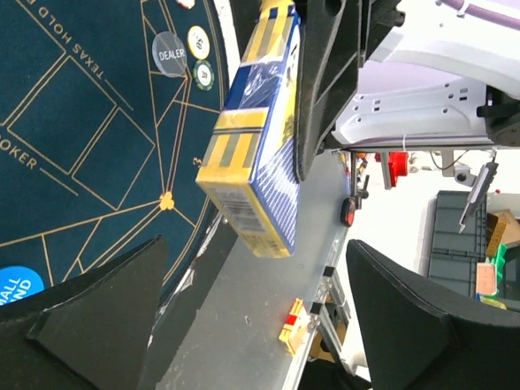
Question: Is the separation between the green chip and the tool tip below 20cm?
Answer: nope

